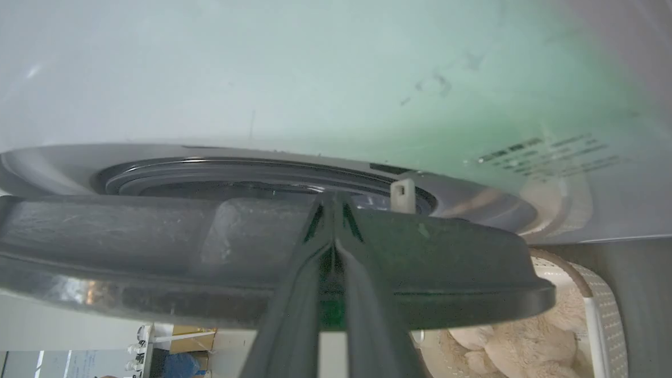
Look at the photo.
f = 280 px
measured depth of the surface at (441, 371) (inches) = 19.6
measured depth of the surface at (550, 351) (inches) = 15.5
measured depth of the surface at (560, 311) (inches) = 16.2
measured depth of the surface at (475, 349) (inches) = 19.3
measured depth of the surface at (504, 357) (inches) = 16.9
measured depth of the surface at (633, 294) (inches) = 15.0
